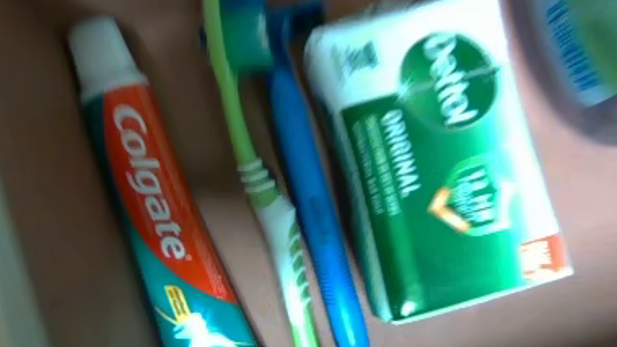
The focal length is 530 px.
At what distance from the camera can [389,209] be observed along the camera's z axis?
145 millimetres

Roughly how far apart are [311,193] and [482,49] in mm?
62

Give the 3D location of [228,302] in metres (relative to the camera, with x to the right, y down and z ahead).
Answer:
(-0.024, 0.039, 0.156)

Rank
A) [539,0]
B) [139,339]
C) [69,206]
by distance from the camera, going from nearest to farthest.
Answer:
[69,206], [139,339], [539,0]

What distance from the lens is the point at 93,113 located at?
0.494 feet

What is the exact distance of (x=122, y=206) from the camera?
149 millimetres

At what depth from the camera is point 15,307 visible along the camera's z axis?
0.083 metres

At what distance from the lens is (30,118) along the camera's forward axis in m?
0.113

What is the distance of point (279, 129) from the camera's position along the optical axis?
0.160 metres

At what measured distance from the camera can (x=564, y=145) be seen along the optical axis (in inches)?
7.13

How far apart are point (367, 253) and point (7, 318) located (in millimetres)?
96

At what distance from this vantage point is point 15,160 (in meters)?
0.098

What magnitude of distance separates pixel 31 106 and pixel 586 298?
17.4 centimetres

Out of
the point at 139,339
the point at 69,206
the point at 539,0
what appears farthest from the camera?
the point at 539,0

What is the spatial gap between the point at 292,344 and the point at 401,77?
9.0 centimetres

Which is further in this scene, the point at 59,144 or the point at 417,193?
the point at 417,193

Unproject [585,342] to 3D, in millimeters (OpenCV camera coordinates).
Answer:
(90, 55, 176)

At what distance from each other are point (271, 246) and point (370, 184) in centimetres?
3.5

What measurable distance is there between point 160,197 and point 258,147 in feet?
0.115

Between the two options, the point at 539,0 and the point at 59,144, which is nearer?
the point at 59,144

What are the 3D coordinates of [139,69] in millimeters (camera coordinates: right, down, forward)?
(-56, -34, 171)

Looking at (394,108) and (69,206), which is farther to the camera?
(394,108)

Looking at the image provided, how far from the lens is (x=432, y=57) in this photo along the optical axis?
5.88 inches
